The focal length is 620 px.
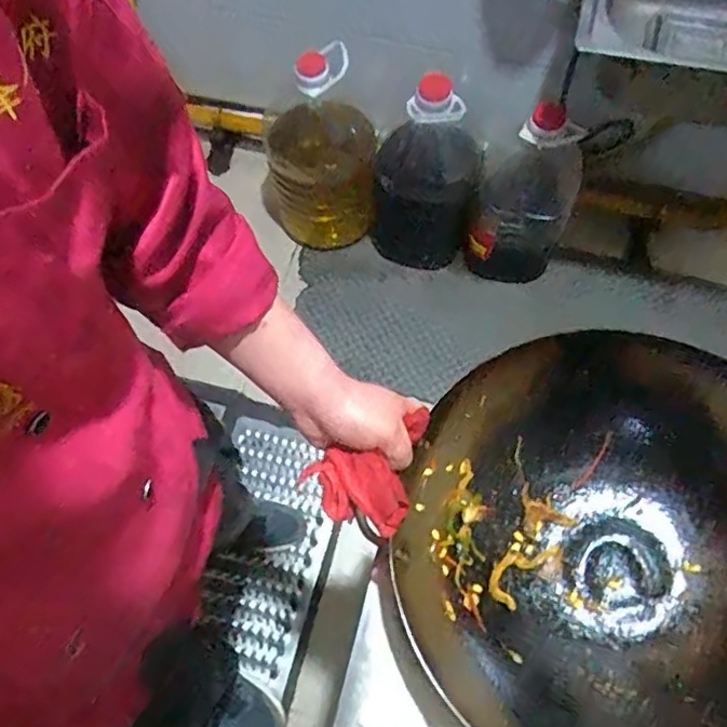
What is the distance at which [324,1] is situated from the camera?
1.34m

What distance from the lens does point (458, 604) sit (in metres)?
0.57

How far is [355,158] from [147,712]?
1318 millimetres

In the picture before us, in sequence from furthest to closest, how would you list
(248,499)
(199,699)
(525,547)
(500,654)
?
(248,499)
(199,699)
(525,547)
(500,654)

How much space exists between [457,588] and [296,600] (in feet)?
2.78

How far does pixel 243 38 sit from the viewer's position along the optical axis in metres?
1.57

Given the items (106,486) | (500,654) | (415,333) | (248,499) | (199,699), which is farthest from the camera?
(415,333)

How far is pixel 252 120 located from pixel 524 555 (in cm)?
145.2

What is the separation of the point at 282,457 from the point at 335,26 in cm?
98.1

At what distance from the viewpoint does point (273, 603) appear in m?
1.33

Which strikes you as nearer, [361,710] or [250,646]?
[361,710]

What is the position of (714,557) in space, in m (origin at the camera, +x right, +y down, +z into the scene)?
(0.336, 0.186, 0.589)

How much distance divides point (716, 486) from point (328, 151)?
125.2 cm

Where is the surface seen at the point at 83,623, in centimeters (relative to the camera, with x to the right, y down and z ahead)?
(-15.7, 14.6, 34.4)

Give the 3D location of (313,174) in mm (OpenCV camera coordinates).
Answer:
(-130, -494, 1609)

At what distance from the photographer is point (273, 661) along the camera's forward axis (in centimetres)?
127.0

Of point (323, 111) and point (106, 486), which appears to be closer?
point (106, 486)

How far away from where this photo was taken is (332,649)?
128.0 centimetres

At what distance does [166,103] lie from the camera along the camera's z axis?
1.182 feet

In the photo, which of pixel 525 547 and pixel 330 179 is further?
pixel 330 179

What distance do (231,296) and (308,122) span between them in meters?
1.24

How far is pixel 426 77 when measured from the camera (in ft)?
4.30

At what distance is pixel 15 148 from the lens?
0.789 feet
